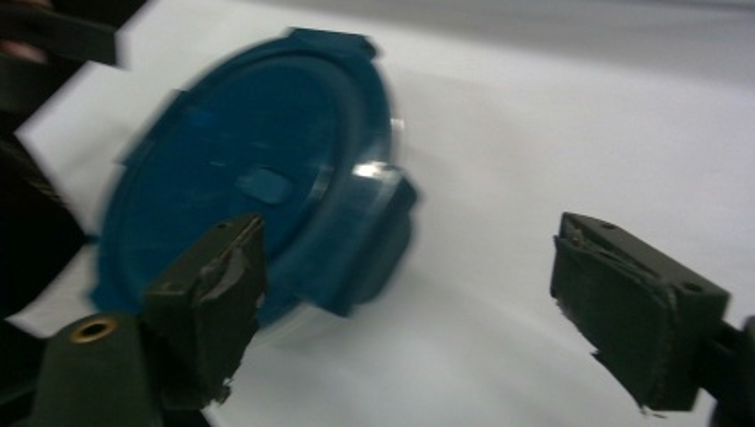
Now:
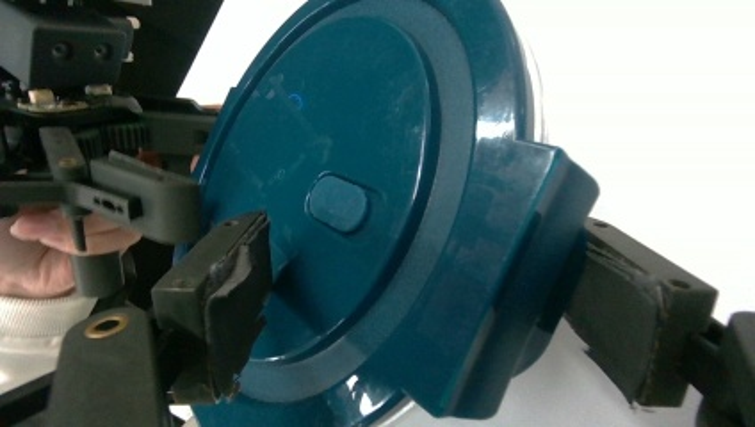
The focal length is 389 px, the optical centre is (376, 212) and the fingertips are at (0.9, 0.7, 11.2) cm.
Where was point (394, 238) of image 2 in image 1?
[302, 212]
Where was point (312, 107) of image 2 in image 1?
[248, 123]
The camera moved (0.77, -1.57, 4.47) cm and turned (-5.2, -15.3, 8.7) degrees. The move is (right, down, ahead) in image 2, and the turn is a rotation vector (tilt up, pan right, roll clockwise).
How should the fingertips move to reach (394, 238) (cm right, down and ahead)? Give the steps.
Same point in image 1: (302, 212)
Lens distortion: small
With the camera's turn undone = (302, 212) rotated by (5.2, 15.3, -8.7) degrees = (405, 180)
Disparity in y = 180 − 238 = -58 px
Pixels from centre = 180 − 212 = -32 px
Depth = (focal length × move down − pixels from centre × move ahead) ÷ disparity = (389 × (-1.57) − (-32) × 4.47) ÷ (-58) = (-610.73 − (-143.04)) ÷ (-58) = -467.69 ÷ (-58) = 8.1 cm
Right of the camera = (x − centre x) × depth ÷ focal length = (394 − 376) × 8.1 ÷ 389 = 0.4 cm
Down from the camera = (y − centre y) × depth ÷ focal length = (238 − 212) × 8.1 ÷ 389 = 0.5 cm
From the fingertips = (right, down, depth) − fingertips = (0.4, 0.5, 8.1) − (0.9, 0.7, 11.2) = (-0.5, -0.2, -3.1) cm
Between the fingers? maybe
